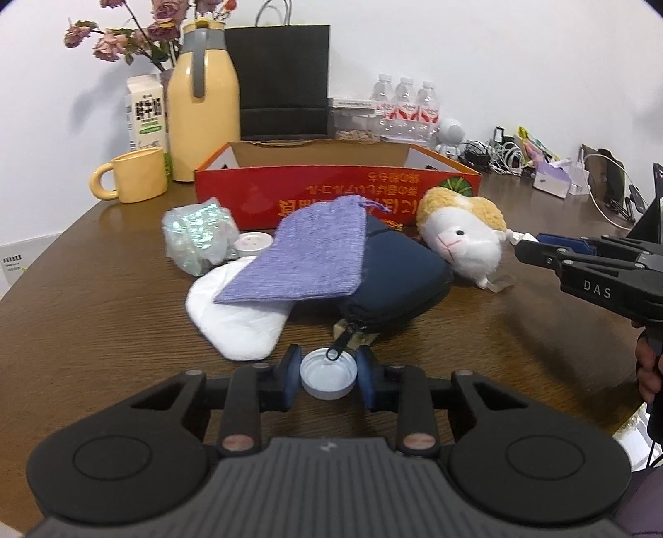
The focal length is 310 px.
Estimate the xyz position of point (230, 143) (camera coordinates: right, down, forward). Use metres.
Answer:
(-0.167, -0.224, 0.466)

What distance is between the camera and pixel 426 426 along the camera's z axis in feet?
0.218

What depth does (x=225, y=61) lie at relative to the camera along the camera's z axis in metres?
0.437

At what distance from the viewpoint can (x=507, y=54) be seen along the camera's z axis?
665 mm

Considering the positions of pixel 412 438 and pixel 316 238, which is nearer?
pixel 412 438

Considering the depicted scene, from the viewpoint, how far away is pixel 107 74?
1.707ft

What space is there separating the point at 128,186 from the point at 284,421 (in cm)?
46.3

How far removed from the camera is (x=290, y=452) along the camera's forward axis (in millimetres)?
57

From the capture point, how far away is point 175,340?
0.604 ft

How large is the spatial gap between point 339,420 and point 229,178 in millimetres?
249

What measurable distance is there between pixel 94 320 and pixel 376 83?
805 mm

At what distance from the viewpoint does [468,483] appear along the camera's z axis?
0.144 feet

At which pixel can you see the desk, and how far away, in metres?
(83, 290), 0.222 metres

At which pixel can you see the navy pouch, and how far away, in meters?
(398, 285), 0.168 meters

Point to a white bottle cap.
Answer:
[329, 373]

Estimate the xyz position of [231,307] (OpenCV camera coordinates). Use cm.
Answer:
(-6.3, 2.0, 19.0)

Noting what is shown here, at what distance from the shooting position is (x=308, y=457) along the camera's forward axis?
0.055 m

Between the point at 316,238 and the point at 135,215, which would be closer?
the point at 316,238

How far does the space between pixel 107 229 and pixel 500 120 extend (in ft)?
3.474

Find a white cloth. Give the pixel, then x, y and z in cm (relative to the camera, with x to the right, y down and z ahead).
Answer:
(236, 318), at (-5.8, 2.6, 18.4)

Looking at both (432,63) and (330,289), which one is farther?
(432,63)
